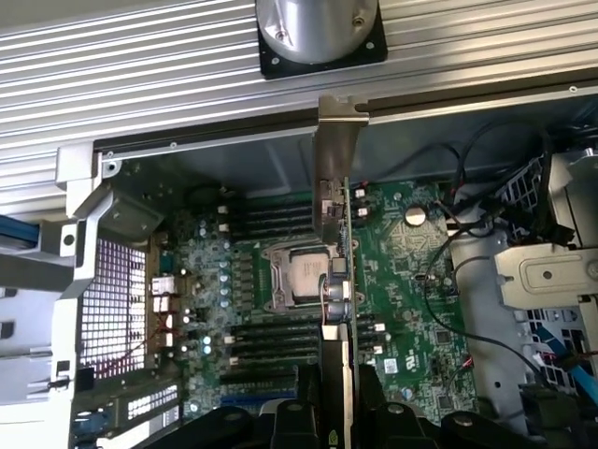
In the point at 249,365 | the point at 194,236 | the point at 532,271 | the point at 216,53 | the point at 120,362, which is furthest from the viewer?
the point at 216,53

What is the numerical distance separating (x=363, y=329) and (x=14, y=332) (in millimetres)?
404

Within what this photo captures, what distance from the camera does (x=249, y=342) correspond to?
37.2cm

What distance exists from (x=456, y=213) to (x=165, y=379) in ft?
1.111

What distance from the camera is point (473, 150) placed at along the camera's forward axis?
32.7 centimetres

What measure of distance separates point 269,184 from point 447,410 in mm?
277

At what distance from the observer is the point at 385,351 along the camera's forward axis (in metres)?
0.358

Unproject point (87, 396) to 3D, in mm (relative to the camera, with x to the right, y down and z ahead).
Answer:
(-154, 122, 265)

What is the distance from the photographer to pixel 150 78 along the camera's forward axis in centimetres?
49.8

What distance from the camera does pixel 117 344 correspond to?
311mm

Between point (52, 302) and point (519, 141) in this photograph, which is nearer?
point (519, 141)

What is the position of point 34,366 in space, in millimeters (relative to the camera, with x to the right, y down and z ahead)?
(-301, 156, 414)

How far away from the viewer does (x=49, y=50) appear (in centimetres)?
53.6

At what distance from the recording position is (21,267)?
36.0 centimetres

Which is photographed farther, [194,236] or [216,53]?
[216,53]

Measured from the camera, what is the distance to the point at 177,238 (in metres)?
0.413

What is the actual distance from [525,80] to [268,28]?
1.030 feet

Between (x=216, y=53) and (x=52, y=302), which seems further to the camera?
(x=216, y=53)

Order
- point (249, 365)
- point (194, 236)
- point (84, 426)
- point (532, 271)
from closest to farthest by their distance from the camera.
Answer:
point (84, 426) → point (532, 271) → point (249, 365) → point (194, 236)

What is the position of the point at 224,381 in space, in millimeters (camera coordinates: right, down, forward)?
(-74, 153, 367)

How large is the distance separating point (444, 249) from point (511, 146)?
10.9cm

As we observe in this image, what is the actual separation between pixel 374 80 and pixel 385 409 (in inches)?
16.84

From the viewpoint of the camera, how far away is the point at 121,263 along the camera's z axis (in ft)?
1.091
